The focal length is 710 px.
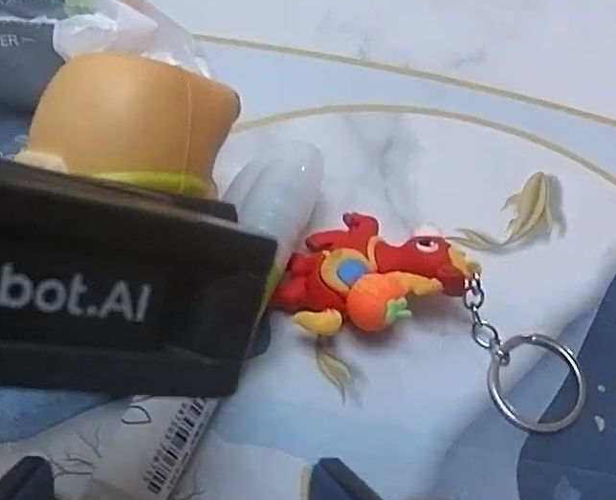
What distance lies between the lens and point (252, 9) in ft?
0.93

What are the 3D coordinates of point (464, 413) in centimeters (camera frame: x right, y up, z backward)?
(4.2, -4.2, -18.1)

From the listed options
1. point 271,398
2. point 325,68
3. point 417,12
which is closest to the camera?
point 271,398

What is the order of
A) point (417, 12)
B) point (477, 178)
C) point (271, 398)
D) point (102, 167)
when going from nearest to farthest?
point (102, 167) < point (271, 398) < point (477, 178) < point (417, 12)

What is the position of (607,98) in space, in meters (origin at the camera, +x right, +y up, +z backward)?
(0.124, 0.063, -0.270)

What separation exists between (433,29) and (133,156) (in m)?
0.18

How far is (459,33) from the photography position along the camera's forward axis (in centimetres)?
28.5

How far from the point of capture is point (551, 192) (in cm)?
23.4

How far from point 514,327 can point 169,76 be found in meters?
0.12

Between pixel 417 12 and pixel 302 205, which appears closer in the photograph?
pixel 302 205

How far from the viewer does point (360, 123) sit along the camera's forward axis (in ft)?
0.80

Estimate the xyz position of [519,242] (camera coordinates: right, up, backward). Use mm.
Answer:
(67, 3, -219)

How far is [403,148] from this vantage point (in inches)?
9.39

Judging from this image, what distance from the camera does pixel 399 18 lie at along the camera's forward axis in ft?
0.94

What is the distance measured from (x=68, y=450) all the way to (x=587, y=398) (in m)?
0.14

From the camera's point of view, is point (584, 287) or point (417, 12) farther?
point (417, 12)

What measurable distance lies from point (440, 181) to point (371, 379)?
0.254 feet

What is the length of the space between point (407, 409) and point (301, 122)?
0.11m

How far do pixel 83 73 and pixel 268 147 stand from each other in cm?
8.7

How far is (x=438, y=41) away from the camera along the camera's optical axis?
0.28 m

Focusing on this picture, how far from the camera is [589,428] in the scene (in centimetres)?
18.1

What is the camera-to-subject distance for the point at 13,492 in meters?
0.10
